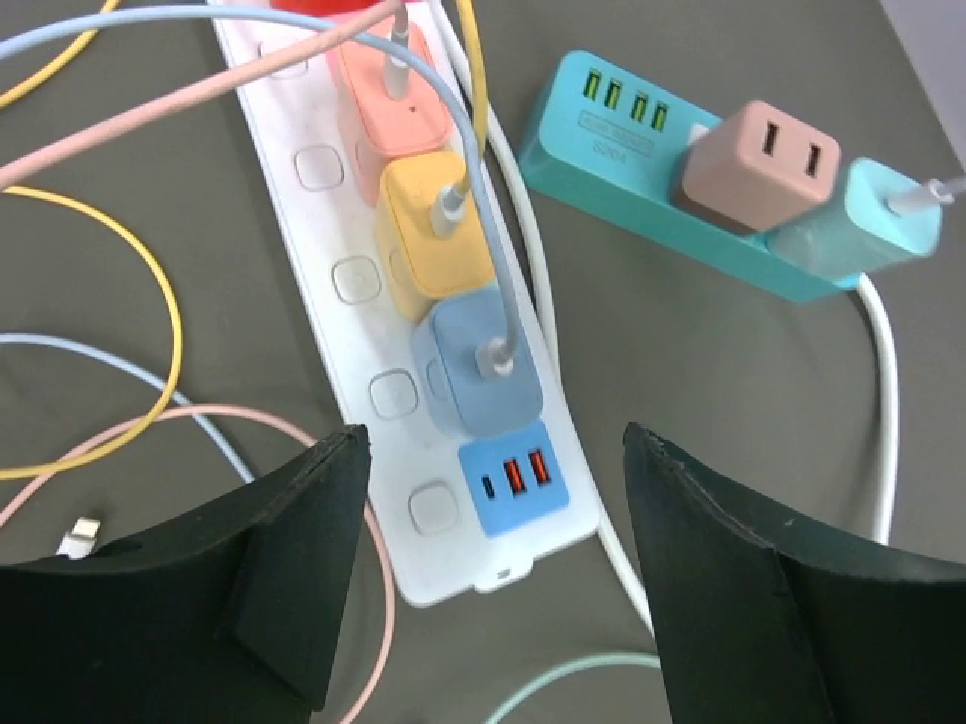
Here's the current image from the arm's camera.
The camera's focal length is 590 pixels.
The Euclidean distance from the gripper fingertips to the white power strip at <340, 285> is 9 centimetres.
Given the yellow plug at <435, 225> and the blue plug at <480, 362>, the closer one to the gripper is the blue plug.
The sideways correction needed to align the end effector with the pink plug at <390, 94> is 3 centimetres to the left.
